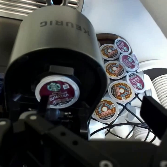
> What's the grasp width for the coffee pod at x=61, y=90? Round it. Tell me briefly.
About 5 cm.
